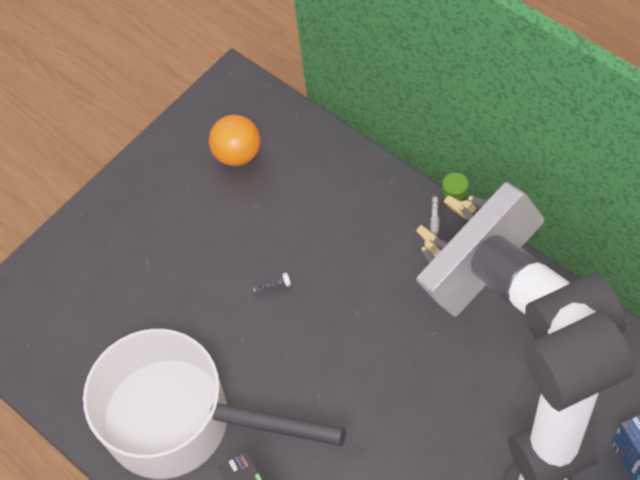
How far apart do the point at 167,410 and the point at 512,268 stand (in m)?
0.552

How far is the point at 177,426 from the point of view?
4.811ft

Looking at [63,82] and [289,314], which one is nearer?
[289,314]

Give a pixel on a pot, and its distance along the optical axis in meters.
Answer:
(171, 405), 1.481 meters

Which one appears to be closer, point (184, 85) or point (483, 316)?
point (483, 316)

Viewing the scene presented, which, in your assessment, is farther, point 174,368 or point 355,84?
point 355,84

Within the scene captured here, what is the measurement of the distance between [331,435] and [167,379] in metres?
0.285

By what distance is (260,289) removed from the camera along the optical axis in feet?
5.082

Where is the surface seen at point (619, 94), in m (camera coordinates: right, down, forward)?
(0.386, -0.188, 1.444)

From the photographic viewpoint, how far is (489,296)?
1529mm

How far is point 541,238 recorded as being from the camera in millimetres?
1869

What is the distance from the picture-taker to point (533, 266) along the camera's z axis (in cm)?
114.6

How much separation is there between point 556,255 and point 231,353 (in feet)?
2.108

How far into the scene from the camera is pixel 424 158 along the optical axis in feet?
6.397

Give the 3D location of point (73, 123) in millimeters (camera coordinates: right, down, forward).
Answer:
(-603, -285, 2738)

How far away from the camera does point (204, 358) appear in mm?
1443

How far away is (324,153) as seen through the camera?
1660 millimetres

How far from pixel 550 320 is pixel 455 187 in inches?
12.27
